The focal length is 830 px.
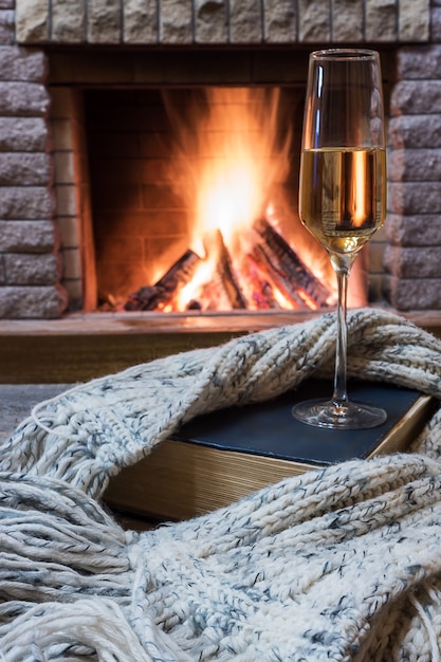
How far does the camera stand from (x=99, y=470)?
650 mm

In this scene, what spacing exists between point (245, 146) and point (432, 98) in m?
0.55

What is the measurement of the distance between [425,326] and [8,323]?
3.42 ft

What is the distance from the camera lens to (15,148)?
2070 millimetres

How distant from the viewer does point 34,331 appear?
80.2 inches

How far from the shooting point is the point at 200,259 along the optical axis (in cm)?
236

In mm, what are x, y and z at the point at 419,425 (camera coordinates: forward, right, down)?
(787, 188, 89)

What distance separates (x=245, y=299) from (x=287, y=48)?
2.22 ft

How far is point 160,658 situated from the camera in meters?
0.46

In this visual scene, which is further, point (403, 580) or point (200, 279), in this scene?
point (200, 279)

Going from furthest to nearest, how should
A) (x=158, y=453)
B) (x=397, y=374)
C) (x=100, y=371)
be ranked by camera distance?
(x=100, y=371) > (x=397, y=374) > (x=158, y=453)

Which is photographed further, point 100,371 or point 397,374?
point 100,371

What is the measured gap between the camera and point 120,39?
1985mm

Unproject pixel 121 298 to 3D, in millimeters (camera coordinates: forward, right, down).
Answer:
(2422, -289, -94)

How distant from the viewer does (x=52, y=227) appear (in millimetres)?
2121

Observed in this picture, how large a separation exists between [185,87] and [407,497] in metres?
1.74

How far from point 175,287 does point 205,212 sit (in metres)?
0.25

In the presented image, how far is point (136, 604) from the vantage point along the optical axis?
52cm

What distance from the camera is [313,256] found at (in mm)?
2434

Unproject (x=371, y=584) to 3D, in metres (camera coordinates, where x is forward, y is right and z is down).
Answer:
(0.50, 0.09, 0.15)

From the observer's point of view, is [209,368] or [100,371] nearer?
[209,368]

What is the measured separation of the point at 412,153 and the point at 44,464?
5.47 ft

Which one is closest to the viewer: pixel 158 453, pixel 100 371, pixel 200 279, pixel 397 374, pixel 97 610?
pixel 97 610
